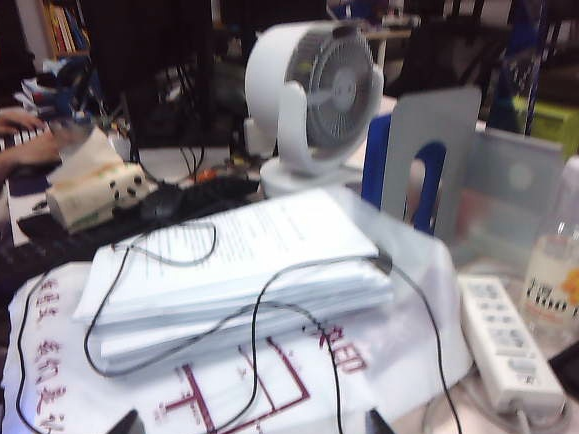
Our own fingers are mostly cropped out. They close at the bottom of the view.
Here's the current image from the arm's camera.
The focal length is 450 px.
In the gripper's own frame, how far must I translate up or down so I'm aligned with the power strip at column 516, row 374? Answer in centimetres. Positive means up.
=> -24.0
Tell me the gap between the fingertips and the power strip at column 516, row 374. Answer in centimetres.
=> 39.0
